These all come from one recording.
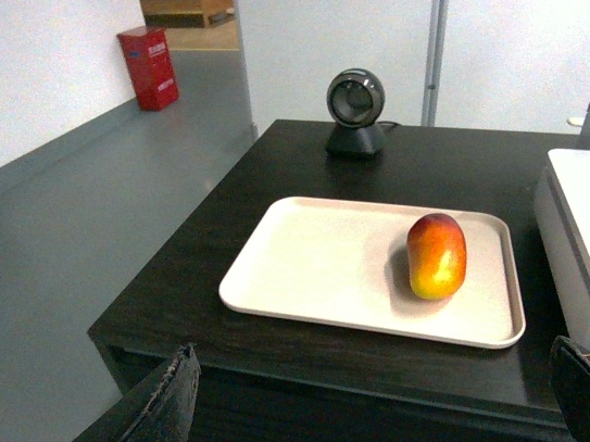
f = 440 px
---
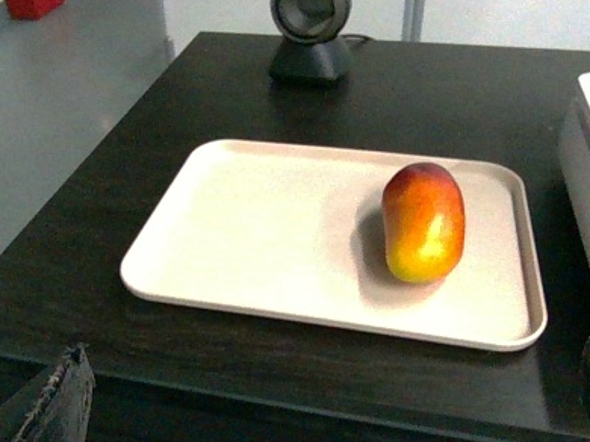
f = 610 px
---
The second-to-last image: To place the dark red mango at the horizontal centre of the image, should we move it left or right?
Left

